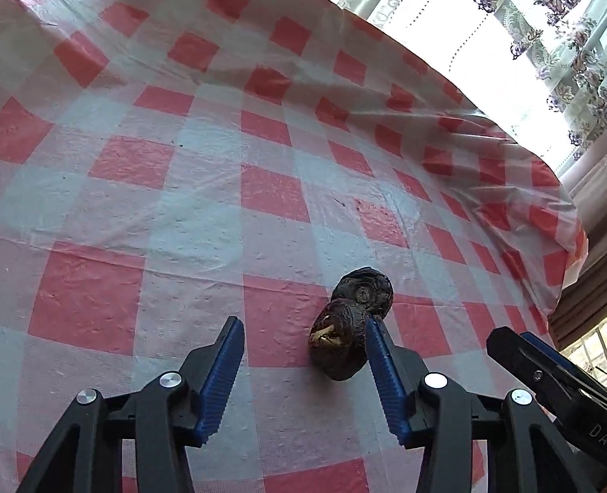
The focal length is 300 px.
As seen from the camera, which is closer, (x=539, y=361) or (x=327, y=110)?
(x=539, y=361)

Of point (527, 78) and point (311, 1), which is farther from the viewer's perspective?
point (527, 78)

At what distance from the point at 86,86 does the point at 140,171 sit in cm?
13.5

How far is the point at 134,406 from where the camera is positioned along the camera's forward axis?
0.067 meters

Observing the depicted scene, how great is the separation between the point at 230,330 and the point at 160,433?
0.056m

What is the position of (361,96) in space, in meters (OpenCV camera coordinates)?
(0.093, -0.244, 0.433)

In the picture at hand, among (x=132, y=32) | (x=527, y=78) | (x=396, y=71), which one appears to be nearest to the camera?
(x=132, y=32)

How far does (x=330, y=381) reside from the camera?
0.153 meters

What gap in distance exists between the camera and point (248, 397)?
0.126 m

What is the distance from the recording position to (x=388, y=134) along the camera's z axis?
47.1 cm

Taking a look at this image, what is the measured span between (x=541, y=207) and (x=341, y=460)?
0.496m

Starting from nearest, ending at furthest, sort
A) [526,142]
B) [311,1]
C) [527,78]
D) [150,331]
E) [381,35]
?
[150,331] → [311,1] → [381,35] → [527,78] → [526,142]

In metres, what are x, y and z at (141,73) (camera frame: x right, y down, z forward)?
(-0.179, -0.191, 0.252)

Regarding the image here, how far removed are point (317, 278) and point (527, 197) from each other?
17.52 inches

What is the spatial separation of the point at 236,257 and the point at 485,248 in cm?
40.9

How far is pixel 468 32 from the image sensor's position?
455 millimetres

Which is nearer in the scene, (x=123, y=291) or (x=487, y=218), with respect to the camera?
(x=123, y=291)

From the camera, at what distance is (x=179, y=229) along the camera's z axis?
0.556 feet

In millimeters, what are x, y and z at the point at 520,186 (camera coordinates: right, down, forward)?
(396, -112, 431)

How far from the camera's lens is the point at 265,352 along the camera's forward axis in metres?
0.146

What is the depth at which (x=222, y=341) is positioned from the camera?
0.100 metres

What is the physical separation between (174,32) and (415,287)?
1.336 ft

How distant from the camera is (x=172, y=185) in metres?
0.188
